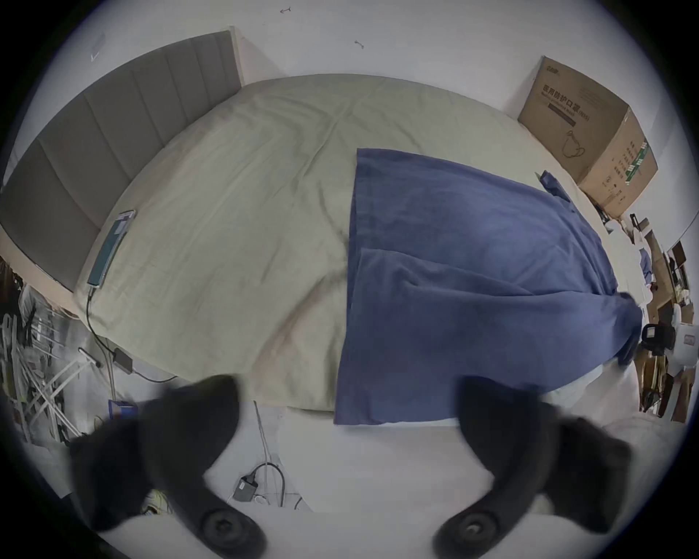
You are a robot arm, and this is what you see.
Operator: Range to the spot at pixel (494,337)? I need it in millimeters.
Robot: 163 millimeters
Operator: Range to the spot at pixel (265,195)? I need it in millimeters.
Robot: 240 millimeters
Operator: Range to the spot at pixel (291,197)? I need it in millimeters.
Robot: 238 millimeters
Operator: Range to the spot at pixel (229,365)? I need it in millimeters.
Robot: 154 millimeters
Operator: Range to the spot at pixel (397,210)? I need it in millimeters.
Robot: 232 millimeters
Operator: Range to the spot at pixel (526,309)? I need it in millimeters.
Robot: 180 millimeters
